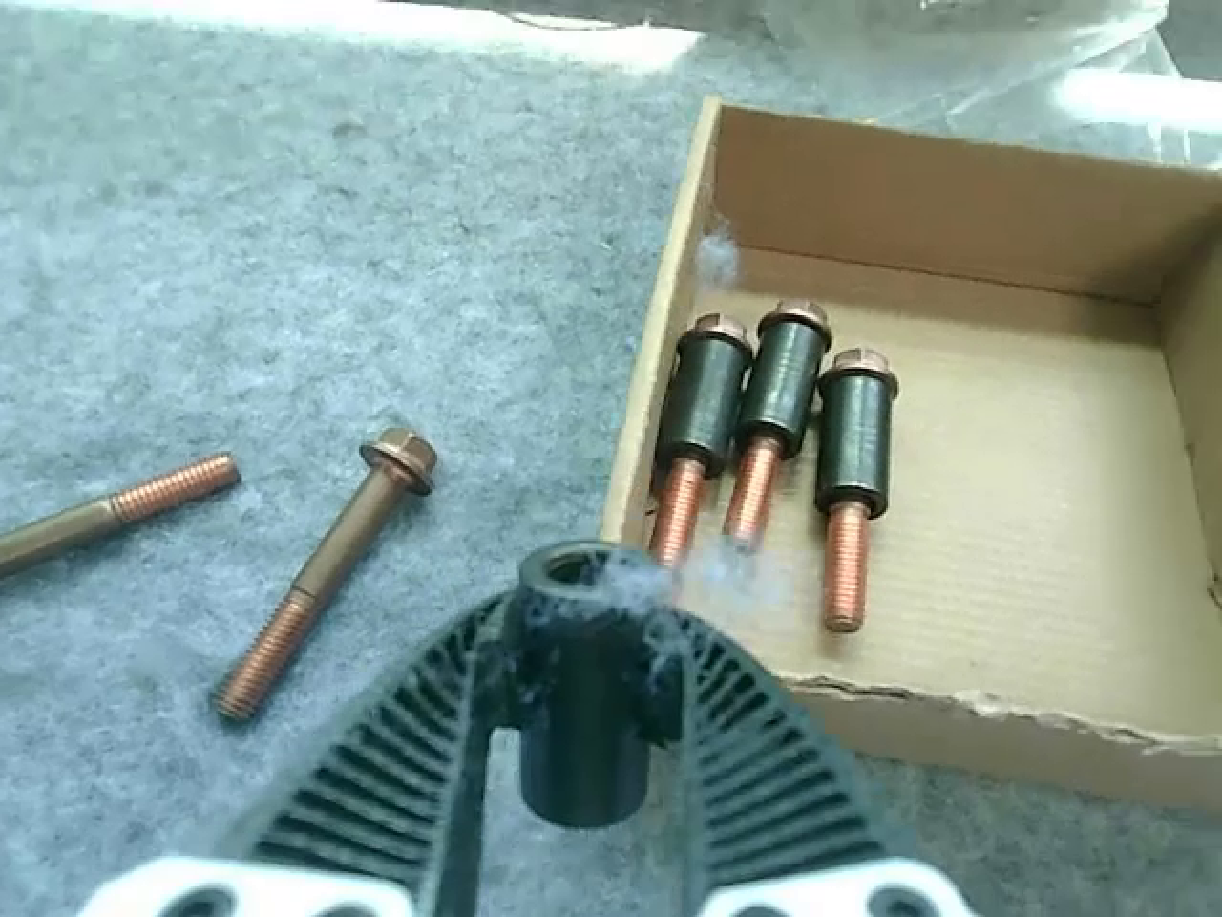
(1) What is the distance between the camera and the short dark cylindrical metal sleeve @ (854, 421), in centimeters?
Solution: 21.5 cm
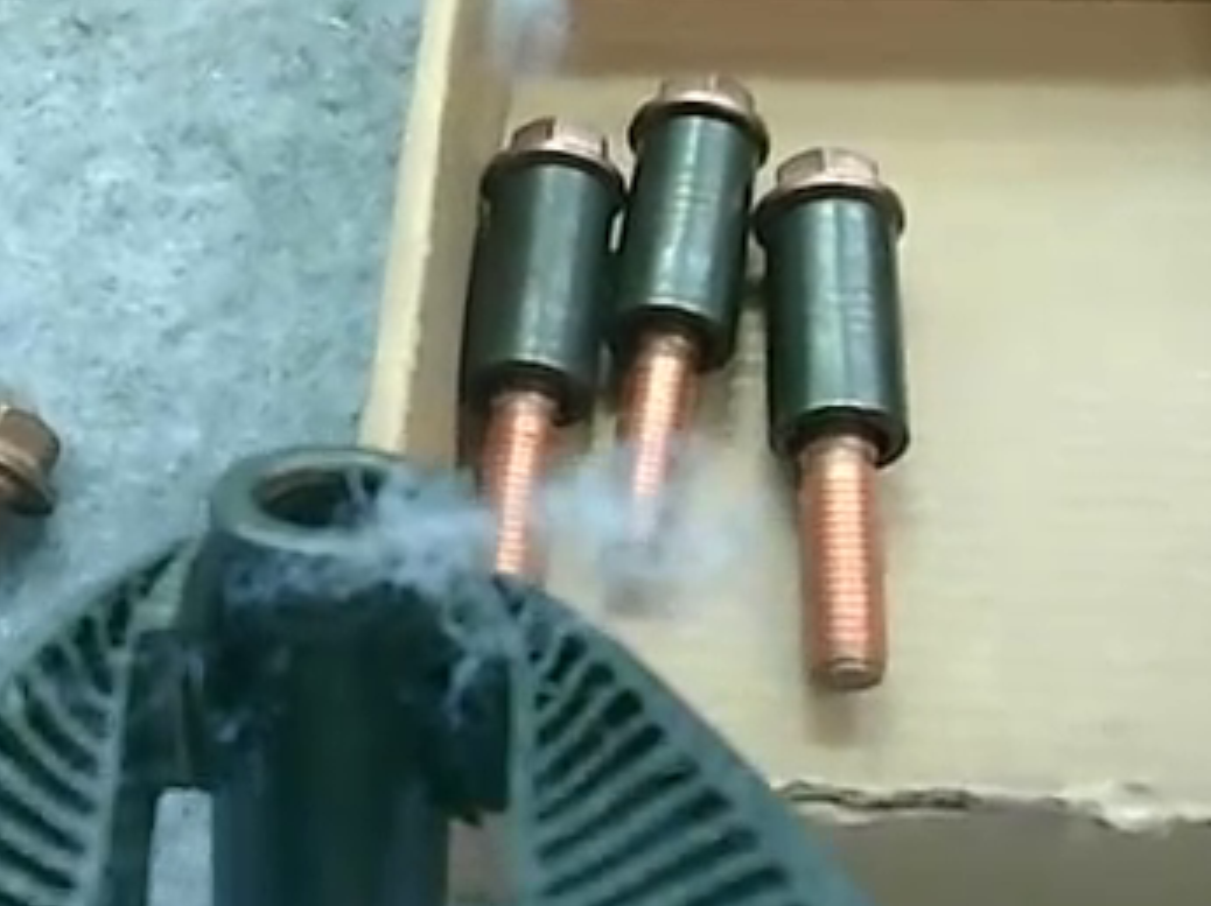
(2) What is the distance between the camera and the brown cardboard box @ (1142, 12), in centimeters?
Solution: 25.5 cm
